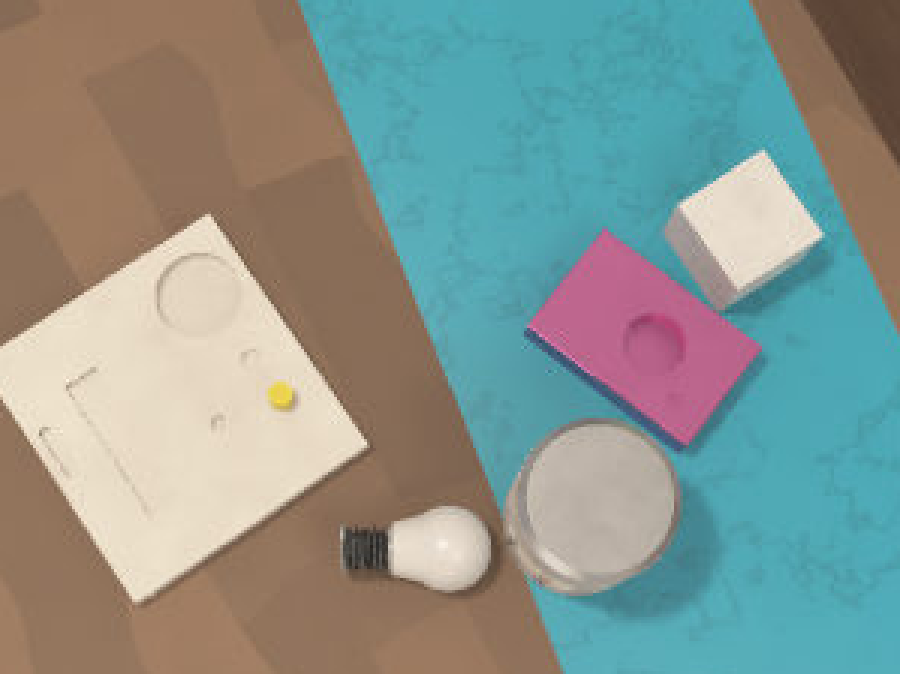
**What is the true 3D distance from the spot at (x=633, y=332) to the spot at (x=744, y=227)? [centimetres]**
8.0

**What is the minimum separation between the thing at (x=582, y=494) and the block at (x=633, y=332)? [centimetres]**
2.4

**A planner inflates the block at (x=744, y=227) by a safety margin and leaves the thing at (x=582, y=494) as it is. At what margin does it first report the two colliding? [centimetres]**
9.7

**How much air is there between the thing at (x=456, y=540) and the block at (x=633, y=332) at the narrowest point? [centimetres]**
9.1

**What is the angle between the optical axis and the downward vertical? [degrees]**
12

